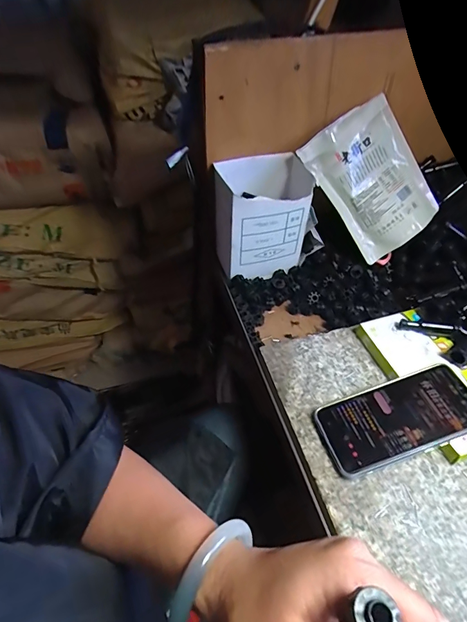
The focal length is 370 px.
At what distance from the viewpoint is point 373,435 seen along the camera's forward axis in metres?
0.37

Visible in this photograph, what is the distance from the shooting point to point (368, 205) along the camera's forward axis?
0.53 meters

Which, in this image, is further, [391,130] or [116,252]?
[116,252]

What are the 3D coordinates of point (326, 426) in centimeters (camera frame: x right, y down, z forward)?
(9.6, 12.0, 37.9)

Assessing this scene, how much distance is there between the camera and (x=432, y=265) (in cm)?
54.7

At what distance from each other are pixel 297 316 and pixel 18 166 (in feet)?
2.37

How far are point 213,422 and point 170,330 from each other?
0.81 m

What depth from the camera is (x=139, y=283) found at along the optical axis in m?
1.18

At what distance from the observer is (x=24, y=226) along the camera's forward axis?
3.090 ft

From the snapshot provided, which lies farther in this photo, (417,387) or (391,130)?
(391,130)

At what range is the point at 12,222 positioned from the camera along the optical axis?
932 mm

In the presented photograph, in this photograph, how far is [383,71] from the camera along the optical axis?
48.9 cm

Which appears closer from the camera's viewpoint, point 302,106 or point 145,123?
point 302,106

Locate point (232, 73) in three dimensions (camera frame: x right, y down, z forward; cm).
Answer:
(-0.1, -27.3, 42.1)

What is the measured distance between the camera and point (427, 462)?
14.41 inches

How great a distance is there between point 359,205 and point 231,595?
0.49 meters

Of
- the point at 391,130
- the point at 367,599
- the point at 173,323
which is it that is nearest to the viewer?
the point at 367,599

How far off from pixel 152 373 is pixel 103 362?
19.3 cm

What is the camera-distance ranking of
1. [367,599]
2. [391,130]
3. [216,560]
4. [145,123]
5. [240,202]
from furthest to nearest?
[145,123], [391,130], [240,202], [216,560], [367,599]

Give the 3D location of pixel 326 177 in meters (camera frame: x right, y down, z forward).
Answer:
(0.131, -0.189, 0.518)

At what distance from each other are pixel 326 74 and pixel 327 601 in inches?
20.89

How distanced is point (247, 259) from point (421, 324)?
9.65 inches

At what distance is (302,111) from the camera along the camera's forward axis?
1.617 ft
